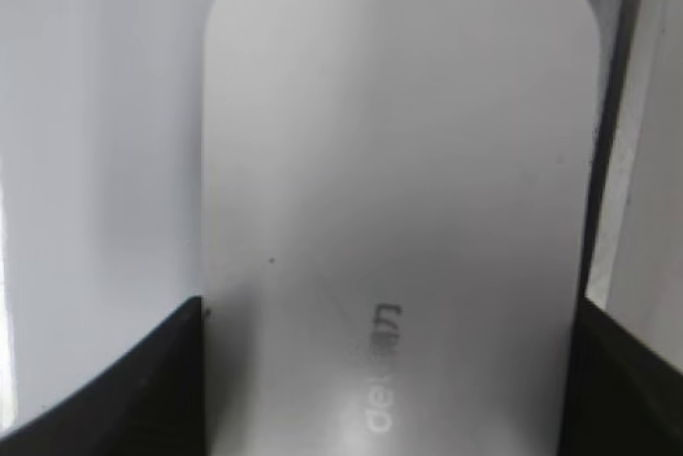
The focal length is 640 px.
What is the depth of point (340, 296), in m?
0.100
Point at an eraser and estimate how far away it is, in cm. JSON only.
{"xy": [392, 174], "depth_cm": 9.7}
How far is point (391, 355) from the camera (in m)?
0.101
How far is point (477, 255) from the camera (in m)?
0.098
